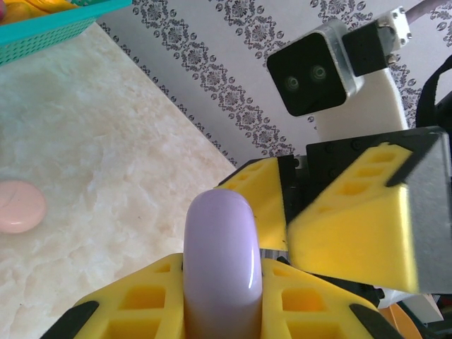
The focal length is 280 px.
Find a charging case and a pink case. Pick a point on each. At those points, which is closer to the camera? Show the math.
Charging case: pixel (222, 268), depth ≈ 6.4 cm
Pink case: pixel (17, 206), depth ≈ 23.5 cm
Depths: 6.4 < 23.5
Answer: charging case
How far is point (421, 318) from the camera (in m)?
0.830
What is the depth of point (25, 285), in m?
0.227
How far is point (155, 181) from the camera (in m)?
0.408
